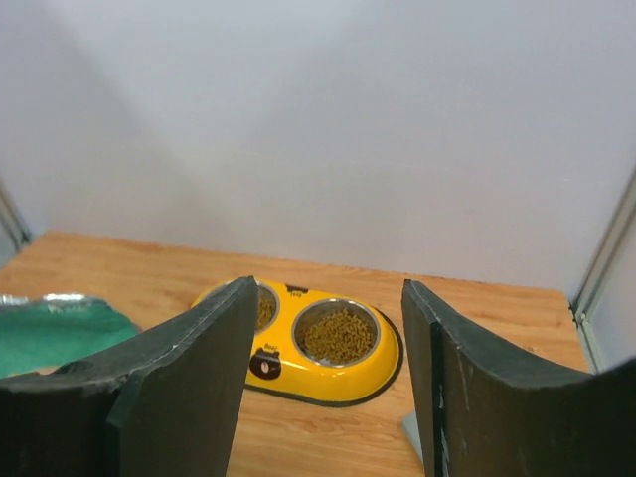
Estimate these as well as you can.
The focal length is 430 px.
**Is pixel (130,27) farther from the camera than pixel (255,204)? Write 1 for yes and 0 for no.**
0

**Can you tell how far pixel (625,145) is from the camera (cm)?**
59.8

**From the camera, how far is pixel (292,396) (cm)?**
63.1

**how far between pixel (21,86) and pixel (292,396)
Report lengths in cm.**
71.3

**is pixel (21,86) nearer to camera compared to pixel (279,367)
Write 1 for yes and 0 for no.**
0

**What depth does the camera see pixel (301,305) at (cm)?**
71.6

